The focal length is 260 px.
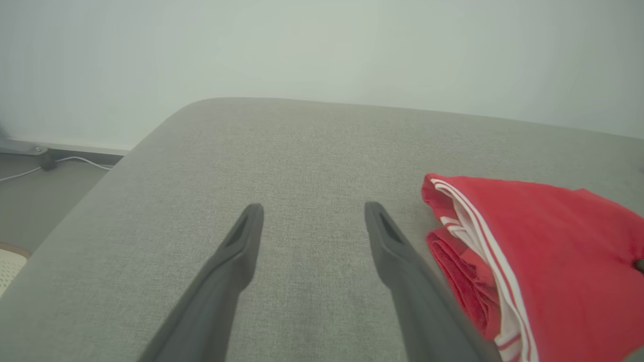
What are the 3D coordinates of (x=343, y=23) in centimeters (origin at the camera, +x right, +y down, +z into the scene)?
(4.7, -35.1, 57.7)

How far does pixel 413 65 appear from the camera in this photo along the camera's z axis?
24.25 inches

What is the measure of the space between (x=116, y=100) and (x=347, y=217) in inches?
34.19

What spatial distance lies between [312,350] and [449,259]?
0.424ft

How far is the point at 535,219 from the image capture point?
215 mm

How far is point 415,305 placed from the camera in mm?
64

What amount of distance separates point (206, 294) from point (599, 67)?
88.4cm

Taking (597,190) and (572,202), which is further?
(597,190)

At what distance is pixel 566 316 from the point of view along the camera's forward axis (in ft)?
0.540

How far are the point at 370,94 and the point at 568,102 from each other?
0.487m

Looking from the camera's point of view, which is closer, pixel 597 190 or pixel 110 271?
pixel 110 271

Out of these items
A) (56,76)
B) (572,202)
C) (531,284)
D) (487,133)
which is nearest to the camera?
(531,284)

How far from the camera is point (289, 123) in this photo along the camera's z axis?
0.392 m

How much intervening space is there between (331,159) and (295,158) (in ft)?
0.143

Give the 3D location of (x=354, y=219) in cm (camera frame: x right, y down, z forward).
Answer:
(3.1, 3.7, 24.4)

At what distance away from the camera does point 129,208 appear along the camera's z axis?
0.816ft

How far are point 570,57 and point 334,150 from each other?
0.638m

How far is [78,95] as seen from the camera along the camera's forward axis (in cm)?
75.3

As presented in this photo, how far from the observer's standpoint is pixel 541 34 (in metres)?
0.547

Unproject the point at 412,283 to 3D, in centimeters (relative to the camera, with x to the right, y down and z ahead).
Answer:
(2.5, 2.8, 6.8)

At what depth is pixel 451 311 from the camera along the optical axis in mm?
60

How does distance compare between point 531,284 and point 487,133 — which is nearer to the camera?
point 531,284

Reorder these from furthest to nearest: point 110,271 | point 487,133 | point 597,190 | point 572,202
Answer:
point 487,133
point 597,190
point 572,202
point 110,271
